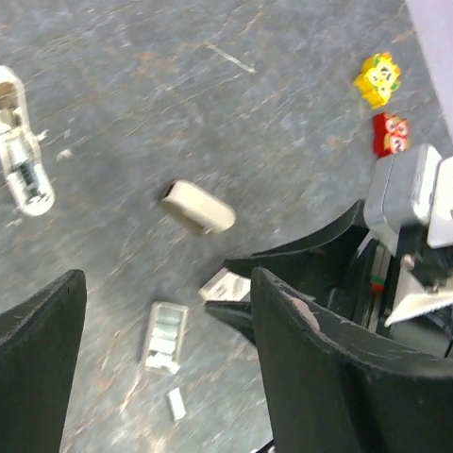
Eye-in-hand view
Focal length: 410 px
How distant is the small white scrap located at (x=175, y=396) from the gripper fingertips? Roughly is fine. Around 26 centimeters.
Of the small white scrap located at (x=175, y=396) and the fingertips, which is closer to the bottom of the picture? The small white scrap located at (x=175, y=396).
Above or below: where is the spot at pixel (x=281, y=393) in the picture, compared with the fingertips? Below.
